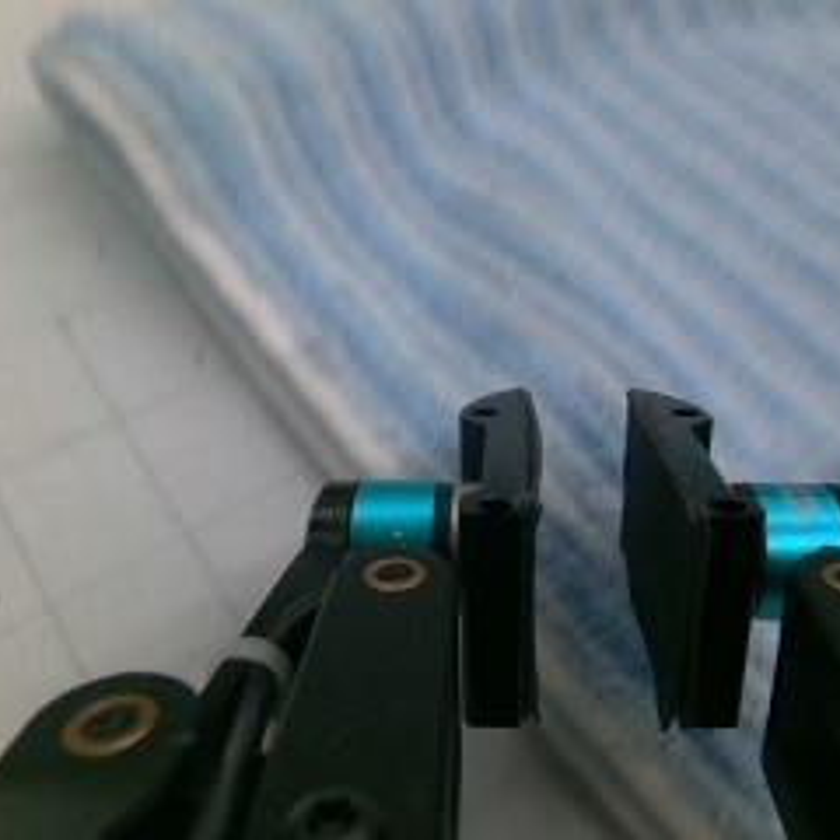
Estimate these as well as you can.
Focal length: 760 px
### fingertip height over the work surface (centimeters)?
1.7cm

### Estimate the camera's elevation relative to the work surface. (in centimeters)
11.1cm

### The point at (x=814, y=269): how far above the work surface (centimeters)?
0.0cm

